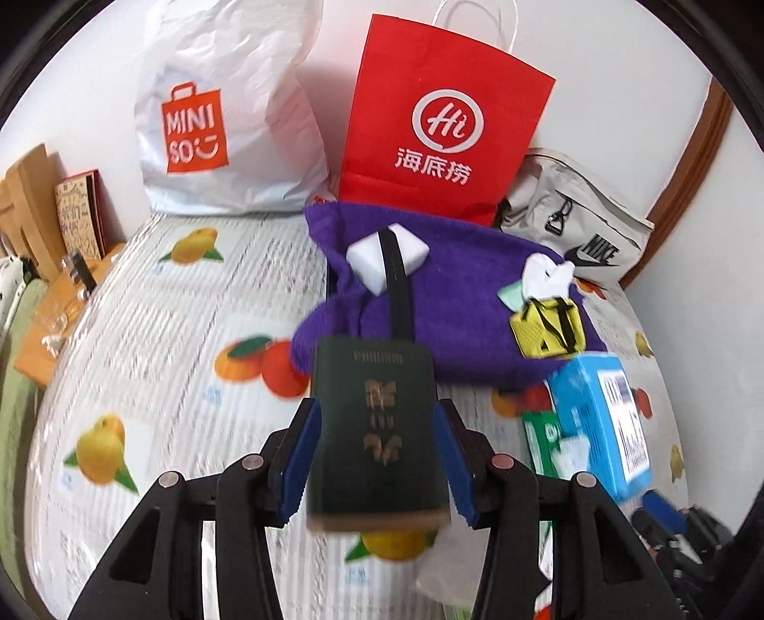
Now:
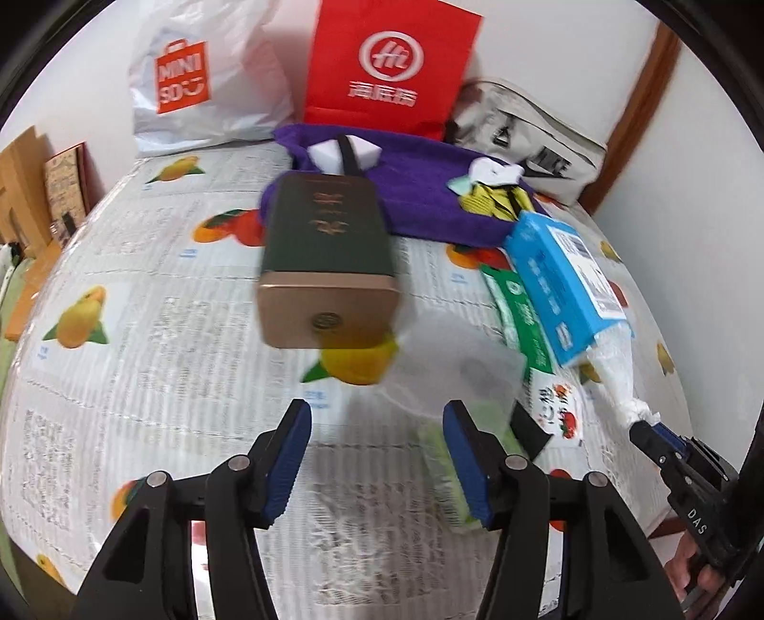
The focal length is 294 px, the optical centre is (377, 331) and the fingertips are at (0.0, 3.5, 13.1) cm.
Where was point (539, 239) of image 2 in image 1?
[588, 392]
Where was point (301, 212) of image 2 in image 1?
[352, 421]
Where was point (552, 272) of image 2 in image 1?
[593, 431]
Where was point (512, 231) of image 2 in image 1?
[560, 369]
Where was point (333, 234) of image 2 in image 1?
[386, 463]
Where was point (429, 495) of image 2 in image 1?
out of view
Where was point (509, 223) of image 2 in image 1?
[559, 360]
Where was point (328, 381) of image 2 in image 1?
[369, 561]
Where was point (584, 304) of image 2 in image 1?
[614, 467]
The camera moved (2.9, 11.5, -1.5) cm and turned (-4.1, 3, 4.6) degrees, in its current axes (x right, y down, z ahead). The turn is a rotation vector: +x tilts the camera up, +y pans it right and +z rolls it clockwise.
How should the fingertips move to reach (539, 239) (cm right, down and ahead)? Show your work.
In image 1: (588, 392)
Lens distortion: too large to triangulate
Depth by eye ≈ 24.6 cm
Right of the camera ≈ 15.9 cm
Down from the camera ≈ -9.0 cm
Offset = (right, down, depth) - fingertips = (15.9, -9.0, 24.6) - (0.0, 3.5, 13.1) = (15.9, -12.5, 11.5) cm
Between the fingers? no
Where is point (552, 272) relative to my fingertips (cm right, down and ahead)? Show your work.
In image 1: (593, 431)
Lens distortion: too large to triangulate
Depth by eye ≈ 23.5 cm
Right of the camera ≈ 16.3 cm
Down from the camera ≈ -5.5 cm
Offset = (right, down, depth) - fingertips = (16.3, -5.5, 23.5) - (0.0, 3.5, 13.1) = (16.3, -9.0, 10.4) cm
Between the fingers? no
